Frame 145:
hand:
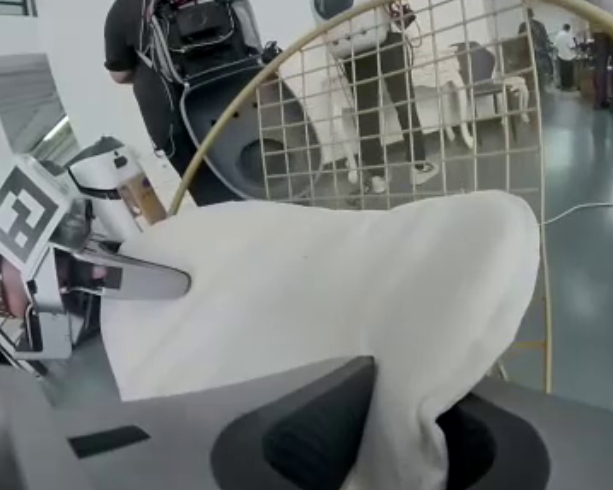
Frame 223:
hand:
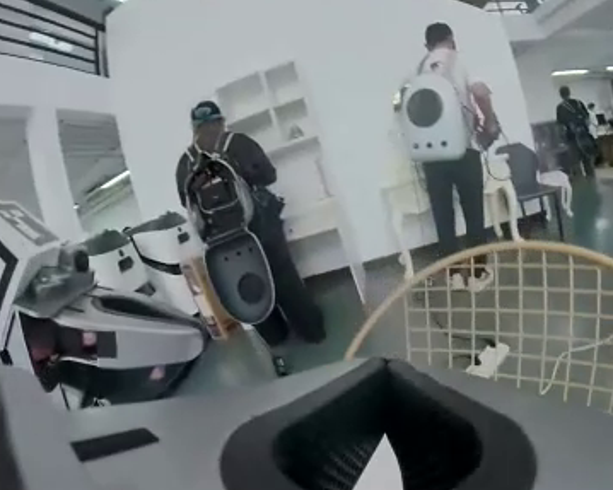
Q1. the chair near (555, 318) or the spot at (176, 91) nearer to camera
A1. The chair near (555, 318)

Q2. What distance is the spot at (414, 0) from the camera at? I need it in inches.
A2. 61.5 inches

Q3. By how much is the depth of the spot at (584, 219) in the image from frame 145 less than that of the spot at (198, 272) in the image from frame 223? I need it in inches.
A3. 56.5 inches

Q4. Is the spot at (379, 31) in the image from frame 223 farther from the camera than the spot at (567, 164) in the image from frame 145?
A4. Yes

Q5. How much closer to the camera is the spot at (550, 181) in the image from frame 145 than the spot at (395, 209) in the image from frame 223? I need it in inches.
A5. 32.9 inches

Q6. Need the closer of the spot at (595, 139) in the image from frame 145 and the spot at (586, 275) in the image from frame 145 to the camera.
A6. The spot at (586, 275) in the image from frame 145

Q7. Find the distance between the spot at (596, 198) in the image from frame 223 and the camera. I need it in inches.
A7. 63.4 inches

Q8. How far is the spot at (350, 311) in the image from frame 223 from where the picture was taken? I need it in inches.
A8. 70.6 inches

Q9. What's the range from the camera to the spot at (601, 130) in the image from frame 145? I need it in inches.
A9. 40.3 inches

